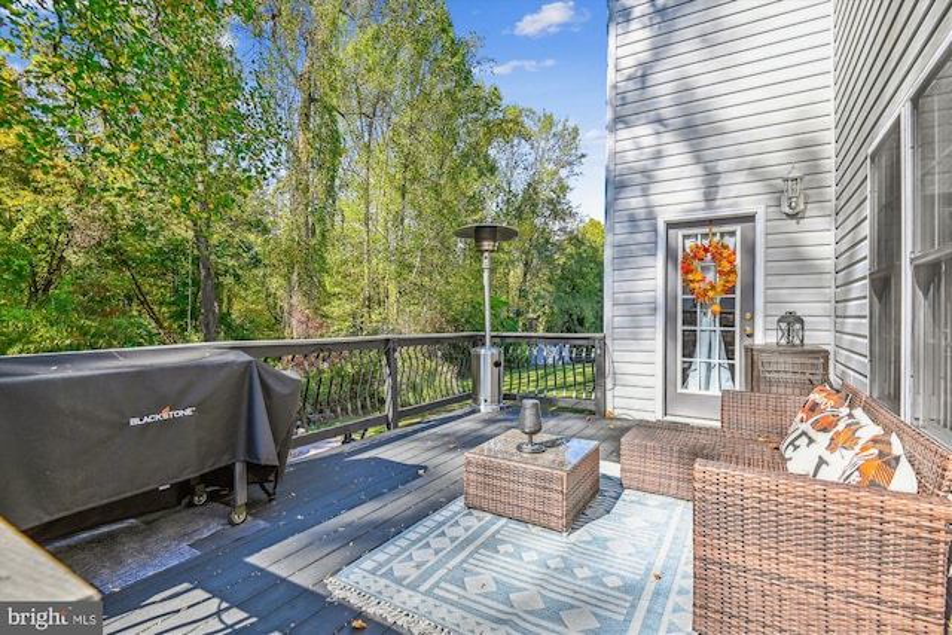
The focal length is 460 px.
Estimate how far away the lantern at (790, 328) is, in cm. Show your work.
Opposite edges: (790, 310), (790, 346)
Physical span: about 30.6 cm
Apparent span = 346 - 310 = 36 px
Depth = focal length * physical span / apparent span = 460 * 30.6 / 36 = 391.0 cm
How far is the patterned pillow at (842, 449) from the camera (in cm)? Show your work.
Opposite edges: (868, 416), (815, 478)
Physical span: about 30.6 cm
Apparent span = sqrt((868 - 815)^2 + (478 - 416)^2) = 82 px
Depth = focal length * physical span / apparent span = 460 * 30.6 / 82 = 171.7 cm
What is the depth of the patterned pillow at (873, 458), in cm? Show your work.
Opposite edges: (837, 479), (917, 479)
Physical span: about 25.5 cm
Apparent span = 917 - 837 = 80 px
Depth = focal length * physical span / apparent span = 460 * 25.5 / 80 = 146.6 cm
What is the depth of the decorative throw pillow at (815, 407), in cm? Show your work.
Opposite edges: (790, 426), (849, 398)
Physical span: about 33.8 cm
Apparent span = sqrt((849 - 790)^2 + (426 - 398)^2) = 65 px
Depth = focal length * physical span / apparent span = 460 * 33.8 / 65 = 239.2 cm
